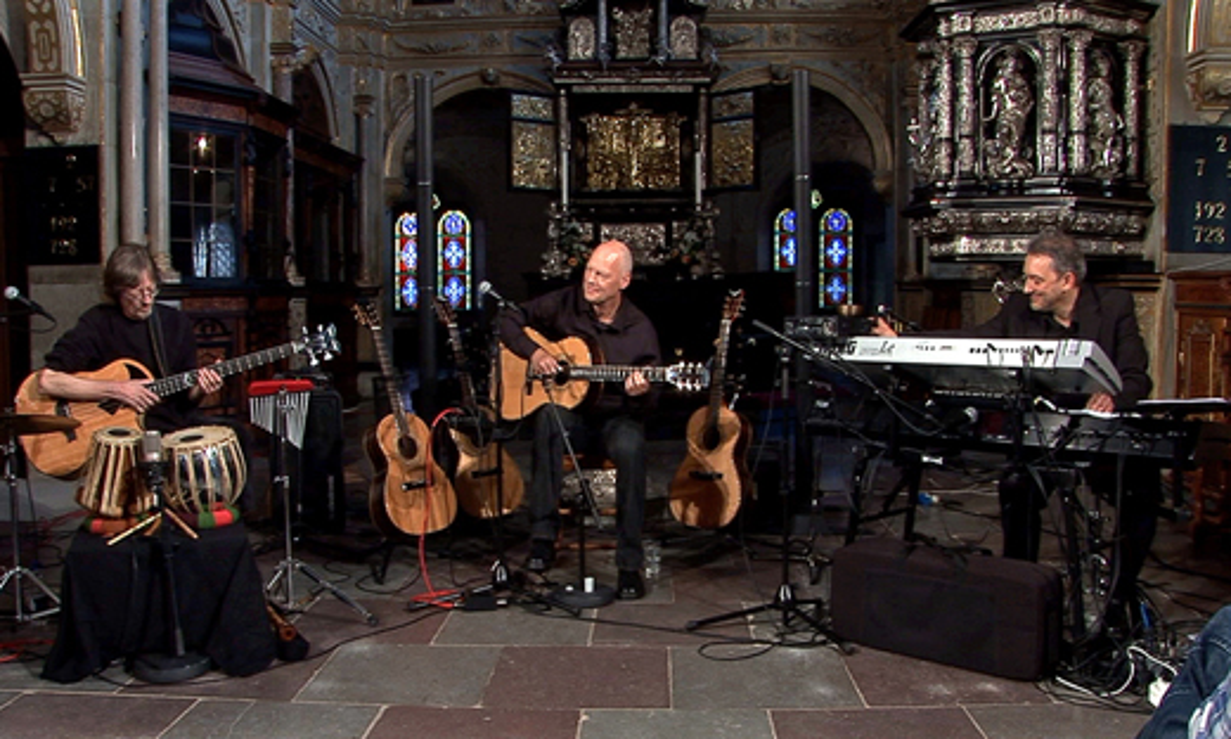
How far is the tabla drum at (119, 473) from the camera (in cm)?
373.8
